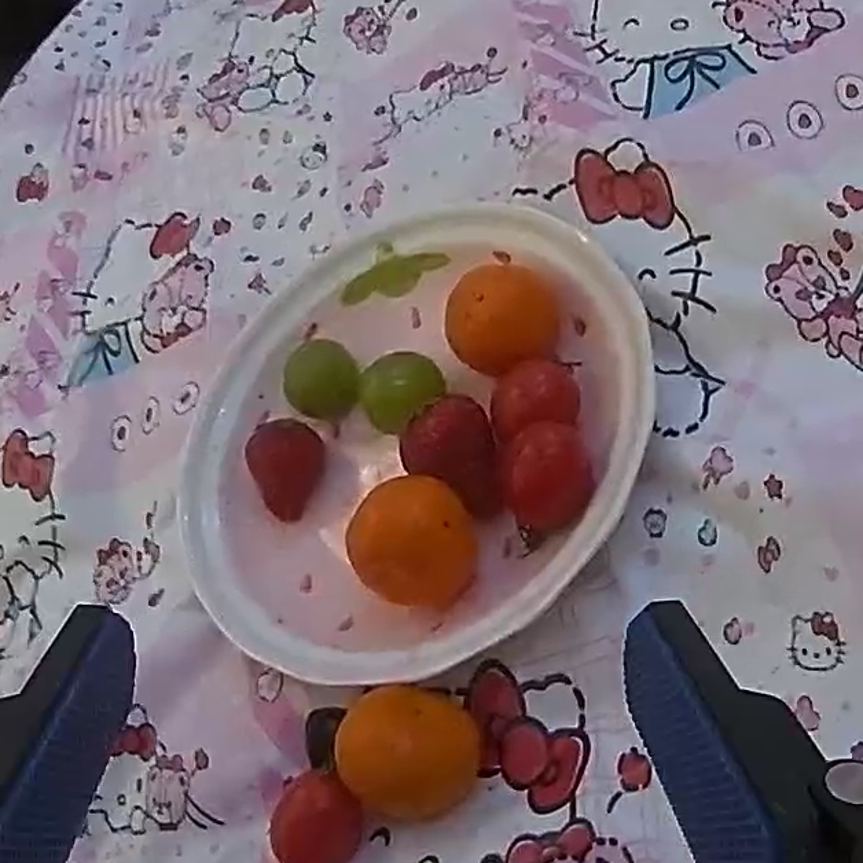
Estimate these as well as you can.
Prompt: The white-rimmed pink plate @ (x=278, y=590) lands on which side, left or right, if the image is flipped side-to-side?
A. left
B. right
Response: B.

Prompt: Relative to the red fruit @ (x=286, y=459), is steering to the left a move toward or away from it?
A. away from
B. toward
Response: B.

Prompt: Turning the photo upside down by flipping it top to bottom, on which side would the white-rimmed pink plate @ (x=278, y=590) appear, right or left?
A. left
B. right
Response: A.

